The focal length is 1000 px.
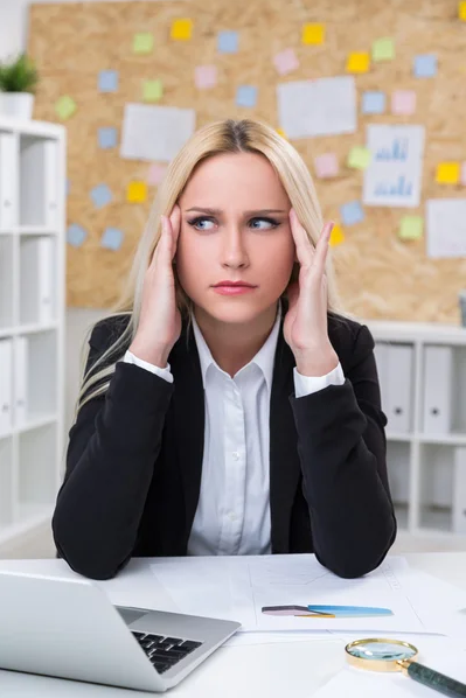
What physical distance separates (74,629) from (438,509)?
10.2 ft

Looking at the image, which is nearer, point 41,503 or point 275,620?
point 275,620

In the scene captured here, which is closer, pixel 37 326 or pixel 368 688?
pixel 368 688

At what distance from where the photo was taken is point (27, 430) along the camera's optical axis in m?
3.76

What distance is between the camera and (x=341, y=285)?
3.86 m

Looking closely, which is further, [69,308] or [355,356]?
[69,308]

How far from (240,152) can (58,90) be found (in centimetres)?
276

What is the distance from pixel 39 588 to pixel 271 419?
74 centimetres

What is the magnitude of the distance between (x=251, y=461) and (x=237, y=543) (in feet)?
0.44

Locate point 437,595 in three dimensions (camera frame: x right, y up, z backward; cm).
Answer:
(27, -32, -131)

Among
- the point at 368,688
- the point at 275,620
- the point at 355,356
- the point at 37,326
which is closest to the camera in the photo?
the point at 368,688

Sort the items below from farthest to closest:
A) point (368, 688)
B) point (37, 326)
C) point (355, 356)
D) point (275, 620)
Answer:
1. point (37, 326)
2. point (355, 356)
3. point (275, 620)
4. point (368, 688)

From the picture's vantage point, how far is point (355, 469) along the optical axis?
146 centimetres

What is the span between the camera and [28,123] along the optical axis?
357 cm

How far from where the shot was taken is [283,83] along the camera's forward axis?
3.87 metres

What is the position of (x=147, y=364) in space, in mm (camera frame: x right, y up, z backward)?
(-125, -23, -1469)

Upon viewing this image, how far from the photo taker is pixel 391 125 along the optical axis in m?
3.77

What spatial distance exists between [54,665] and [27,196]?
2970 millimetres

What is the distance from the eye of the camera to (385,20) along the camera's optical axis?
3.74m

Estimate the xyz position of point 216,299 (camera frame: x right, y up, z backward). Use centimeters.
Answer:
(-2, 7, -151)

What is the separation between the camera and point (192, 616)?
120cm

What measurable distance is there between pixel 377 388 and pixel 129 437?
19.5 inches

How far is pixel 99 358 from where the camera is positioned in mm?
1652
